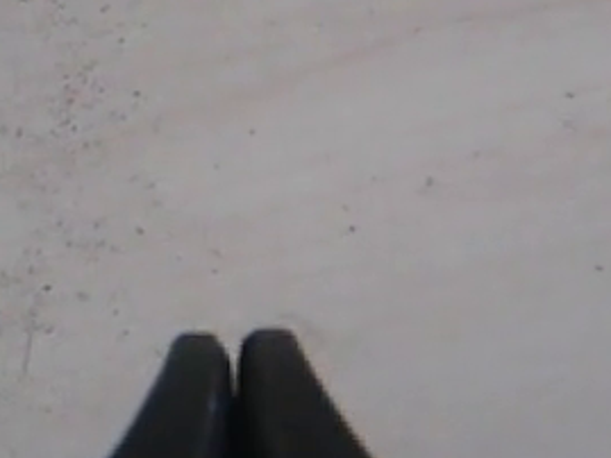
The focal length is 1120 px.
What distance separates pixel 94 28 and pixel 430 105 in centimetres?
6.4

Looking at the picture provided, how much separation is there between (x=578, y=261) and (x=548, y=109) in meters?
0.03

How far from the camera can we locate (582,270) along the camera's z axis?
0.19m

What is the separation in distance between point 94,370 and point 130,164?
0.04 meters

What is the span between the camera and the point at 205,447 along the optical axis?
9.3cm

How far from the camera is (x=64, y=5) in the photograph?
20.7 centimetres

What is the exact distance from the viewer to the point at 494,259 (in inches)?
7.41

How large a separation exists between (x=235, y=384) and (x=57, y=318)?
0.313 ft

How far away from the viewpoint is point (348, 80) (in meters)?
0.20

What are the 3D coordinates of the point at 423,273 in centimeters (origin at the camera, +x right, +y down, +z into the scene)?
(2.0, 0.7, 18.9)

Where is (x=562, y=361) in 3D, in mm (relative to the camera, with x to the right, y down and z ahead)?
(40, 21, 184)

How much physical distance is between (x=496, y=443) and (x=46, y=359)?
0.248ft

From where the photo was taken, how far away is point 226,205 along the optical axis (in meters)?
0.20

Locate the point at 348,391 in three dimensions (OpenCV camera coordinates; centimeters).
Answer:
(0.7, 2.6, 18.6)

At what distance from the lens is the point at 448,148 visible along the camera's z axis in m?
0.19

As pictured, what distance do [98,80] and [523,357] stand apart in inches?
3.50

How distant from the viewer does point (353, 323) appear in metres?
0.19

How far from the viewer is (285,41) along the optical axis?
0.20 m
